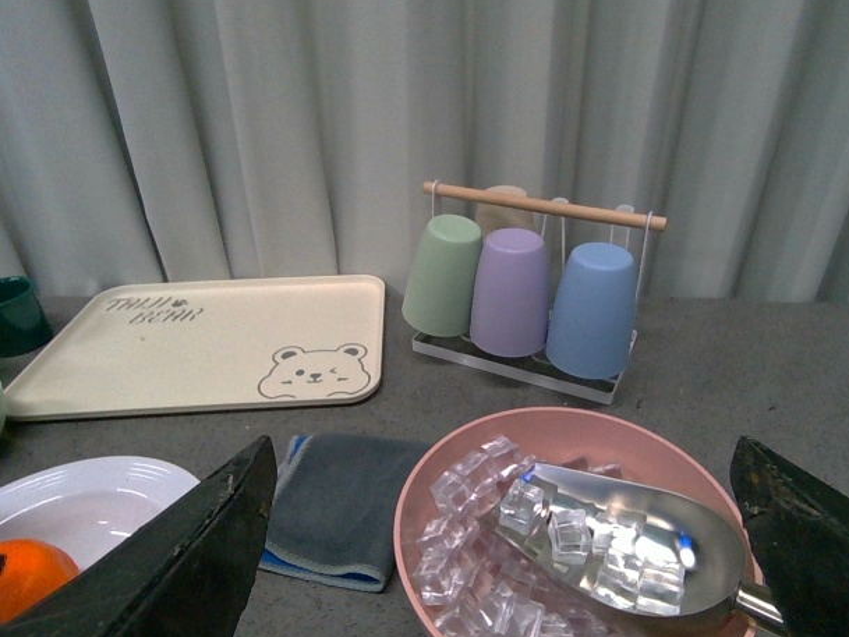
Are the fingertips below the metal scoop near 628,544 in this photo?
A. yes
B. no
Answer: B. no
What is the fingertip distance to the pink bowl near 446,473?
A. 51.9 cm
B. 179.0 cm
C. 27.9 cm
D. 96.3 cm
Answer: C. 27.9 cm
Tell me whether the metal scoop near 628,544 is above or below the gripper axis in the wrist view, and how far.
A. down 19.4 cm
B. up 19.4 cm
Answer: A. down 19.4 cm
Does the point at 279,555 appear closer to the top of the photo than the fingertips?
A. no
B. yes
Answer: A. no
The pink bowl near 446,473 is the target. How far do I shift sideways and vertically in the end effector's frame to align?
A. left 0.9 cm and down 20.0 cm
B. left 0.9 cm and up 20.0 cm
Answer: A. left 0.9 cm and down 20.0 cm
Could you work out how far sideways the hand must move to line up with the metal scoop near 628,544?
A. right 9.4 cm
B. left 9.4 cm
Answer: A. right 9.4 cm
